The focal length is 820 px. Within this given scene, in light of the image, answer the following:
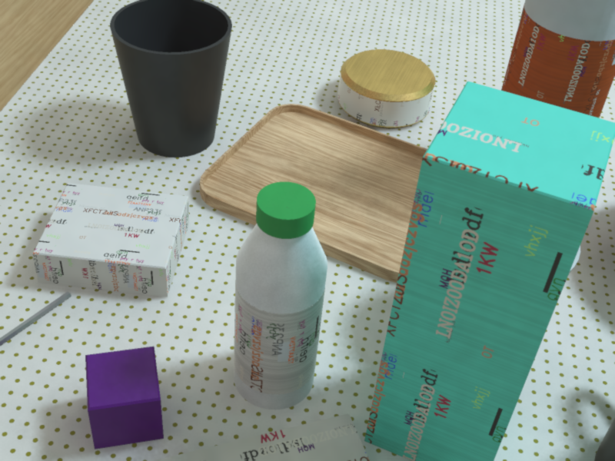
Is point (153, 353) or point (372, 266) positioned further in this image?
point (372, 266)

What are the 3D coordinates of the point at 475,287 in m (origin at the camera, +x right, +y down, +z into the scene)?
(0.076, 0.026, 0.372)

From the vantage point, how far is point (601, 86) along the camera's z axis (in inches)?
22.89

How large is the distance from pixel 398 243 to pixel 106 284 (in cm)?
21.2

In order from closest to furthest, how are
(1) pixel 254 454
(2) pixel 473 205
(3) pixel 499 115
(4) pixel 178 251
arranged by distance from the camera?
(2) pixel 473 205, (3) pixel 499 115, (1) pixel 254 454, (4) pixel 178 251

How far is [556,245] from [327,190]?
321 millimetres

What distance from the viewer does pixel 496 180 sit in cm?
33.3

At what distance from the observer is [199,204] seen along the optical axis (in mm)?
626

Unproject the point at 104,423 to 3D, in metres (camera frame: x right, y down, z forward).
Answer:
(-0.111, 0.106, 0.447)

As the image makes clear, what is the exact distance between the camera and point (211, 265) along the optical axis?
1.898 ft

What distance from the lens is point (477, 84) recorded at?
38.6cm

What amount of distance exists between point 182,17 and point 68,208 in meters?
0.195

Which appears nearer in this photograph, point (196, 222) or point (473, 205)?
point (473, 205)

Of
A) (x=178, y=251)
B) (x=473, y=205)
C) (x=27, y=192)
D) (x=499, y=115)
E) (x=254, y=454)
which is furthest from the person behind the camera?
(x=27, y=192)

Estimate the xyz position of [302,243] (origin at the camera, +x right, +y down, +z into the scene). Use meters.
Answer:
(-0.003, 0.007, 0.419)

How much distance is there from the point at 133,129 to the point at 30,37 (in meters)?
1.535

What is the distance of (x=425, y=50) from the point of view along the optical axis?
830 mm

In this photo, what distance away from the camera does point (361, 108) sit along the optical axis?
2.333 ft

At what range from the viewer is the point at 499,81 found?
79.5 cm

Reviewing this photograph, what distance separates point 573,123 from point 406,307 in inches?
4.54

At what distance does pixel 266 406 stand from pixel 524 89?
0.296 meters

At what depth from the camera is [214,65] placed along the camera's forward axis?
2.025 ft

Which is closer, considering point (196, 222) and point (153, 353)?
point (153, 353)
